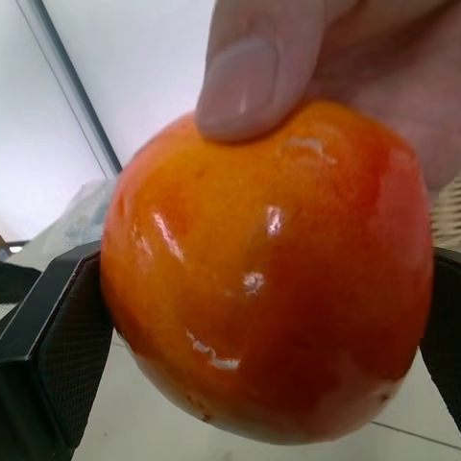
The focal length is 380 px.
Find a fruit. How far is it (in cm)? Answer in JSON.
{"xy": [266, 279], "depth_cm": 6.1}
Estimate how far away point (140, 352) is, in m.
0.075
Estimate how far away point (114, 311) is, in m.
0.075
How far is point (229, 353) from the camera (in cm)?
6.4
